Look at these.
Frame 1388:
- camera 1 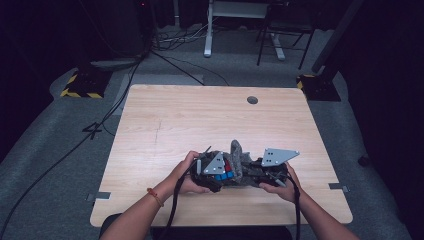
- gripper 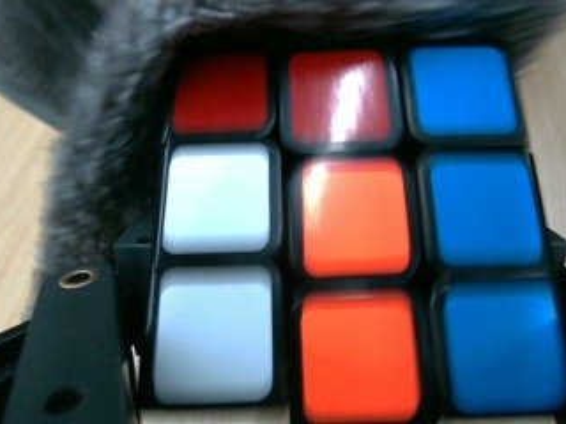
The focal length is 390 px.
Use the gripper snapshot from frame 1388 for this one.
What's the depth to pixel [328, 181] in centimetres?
~7.1 cm
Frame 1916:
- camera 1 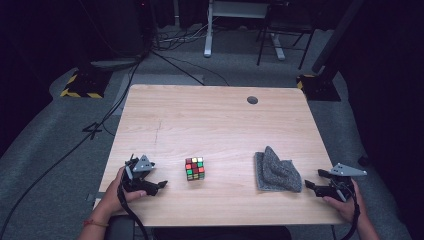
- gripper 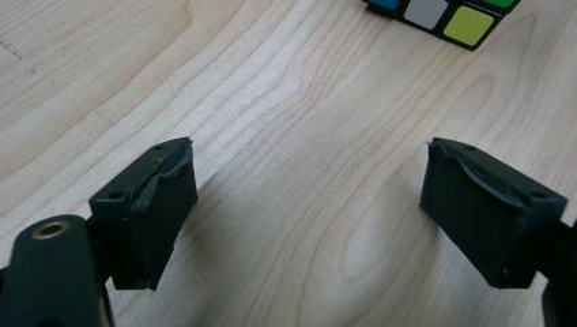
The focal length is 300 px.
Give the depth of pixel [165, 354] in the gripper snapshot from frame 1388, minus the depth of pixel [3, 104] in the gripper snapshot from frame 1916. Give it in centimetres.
-4.9 cm
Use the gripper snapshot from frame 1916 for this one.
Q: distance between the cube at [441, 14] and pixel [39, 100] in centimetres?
~16.9 cm
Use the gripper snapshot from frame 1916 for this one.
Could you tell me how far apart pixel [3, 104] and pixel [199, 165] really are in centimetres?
~8.5 cm
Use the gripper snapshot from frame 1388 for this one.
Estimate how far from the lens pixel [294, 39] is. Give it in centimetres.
~7.7 cm
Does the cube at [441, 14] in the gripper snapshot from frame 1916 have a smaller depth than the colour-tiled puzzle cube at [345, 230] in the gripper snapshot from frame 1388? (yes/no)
no
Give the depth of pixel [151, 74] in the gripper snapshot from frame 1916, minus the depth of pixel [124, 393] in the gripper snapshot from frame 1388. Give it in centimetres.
7.4 cm
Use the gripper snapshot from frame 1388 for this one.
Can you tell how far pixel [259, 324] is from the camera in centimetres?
~6.7 cm
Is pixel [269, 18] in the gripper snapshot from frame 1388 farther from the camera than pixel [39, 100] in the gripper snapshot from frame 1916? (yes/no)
no
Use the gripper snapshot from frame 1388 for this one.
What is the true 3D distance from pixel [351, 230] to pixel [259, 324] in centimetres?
~2.3 cm
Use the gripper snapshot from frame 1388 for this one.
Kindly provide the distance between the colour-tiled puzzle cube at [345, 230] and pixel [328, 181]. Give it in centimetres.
~1.0 cm
